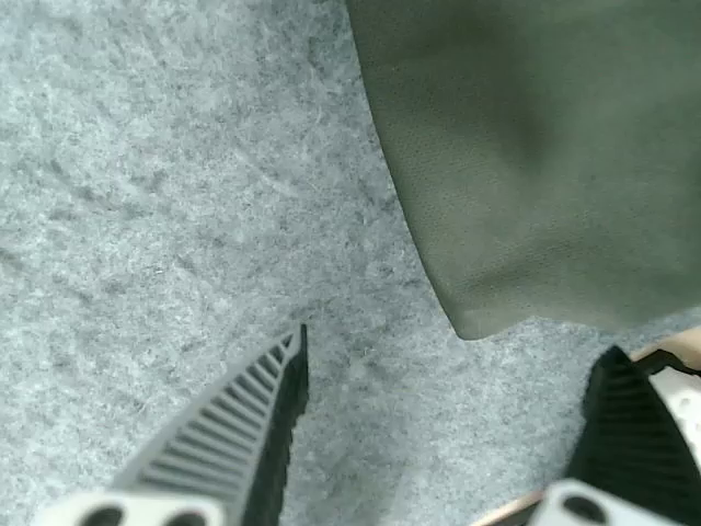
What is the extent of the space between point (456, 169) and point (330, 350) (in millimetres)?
93

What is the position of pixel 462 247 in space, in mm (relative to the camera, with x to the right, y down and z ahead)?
(45, -4, 181)

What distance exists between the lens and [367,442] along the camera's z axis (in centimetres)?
22.7

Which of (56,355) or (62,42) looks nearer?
(62,42)

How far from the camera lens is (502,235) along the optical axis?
17.7 centimetres

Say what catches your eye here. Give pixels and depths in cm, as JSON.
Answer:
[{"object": "olive shirt", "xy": [527, 141], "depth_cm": 16.1}]

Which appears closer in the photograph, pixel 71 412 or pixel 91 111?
pixel 91 111

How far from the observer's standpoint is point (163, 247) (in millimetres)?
188

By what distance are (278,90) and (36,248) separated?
0.371 feet

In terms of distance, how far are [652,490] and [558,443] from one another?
0.163 meters

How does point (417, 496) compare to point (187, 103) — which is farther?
point (417, 496)

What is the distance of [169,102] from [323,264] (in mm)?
77

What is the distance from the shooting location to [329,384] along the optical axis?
0.219m

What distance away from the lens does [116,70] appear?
156 mm

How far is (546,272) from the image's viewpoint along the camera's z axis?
18.4 centimetres

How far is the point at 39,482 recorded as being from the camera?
24.0 cm

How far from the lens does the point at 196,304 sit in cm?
20.2

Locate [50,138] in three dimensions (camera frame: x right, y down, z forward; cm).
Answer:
(-9.7, -4.0, 16.7)
